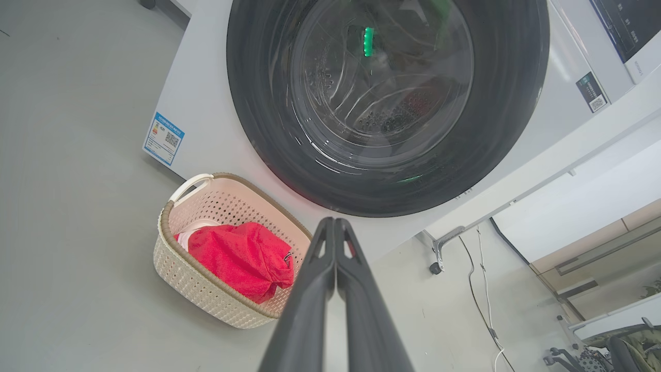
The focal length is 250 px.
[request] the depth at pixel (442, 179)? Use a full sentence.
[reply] In this image, the depth of pixel (442, 179) is roughly 0.38 meters.
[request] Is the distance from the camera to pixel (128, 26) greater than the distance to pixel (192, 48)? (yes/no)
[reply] Yes
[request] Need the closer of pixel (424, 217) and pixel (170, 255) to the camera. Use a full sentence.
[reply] Of pixel (424, 217) and pixel (170, 255), nearest the camera position is pixel (170, 255).
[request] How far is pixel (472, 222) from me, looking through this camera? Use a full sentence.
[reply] Relative to the camera, pixel (472, 222) sits at a depth of 1.08 meters.
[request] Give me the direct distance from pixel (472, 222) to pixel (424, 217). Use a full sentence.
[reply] A straight line from pixel (472, 222) to pixel (424, 217) would be 0.76 meters long.
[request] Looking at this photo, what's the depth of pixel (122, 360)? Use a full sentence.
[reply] The camera sees pixel (122, 360) at a depth of 0.27 meters.
